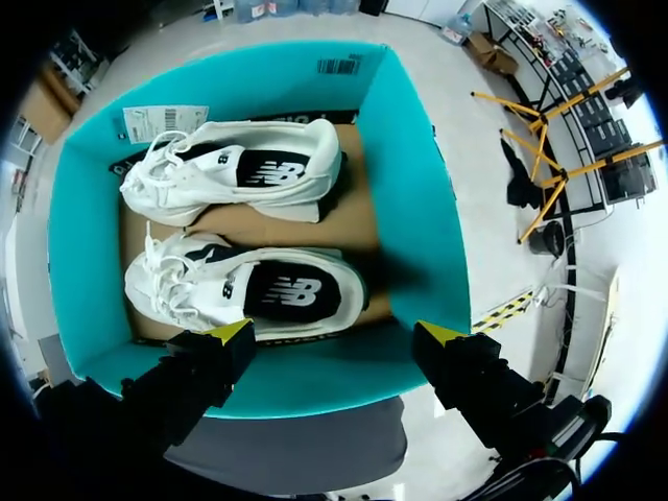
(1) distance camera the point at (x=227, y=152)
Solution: Around 0.177 metres.
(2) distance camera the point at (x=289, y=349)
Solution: Around 0.213 metres.
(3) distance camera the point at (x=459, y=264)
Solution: Around 0.134 metres.
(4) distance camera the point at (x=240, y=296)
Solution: Around 0.142 metres.
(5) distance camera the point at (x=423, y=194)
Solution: Around 0.162 metres.
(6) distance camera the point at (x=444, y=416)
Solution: Around 1.100 metres.
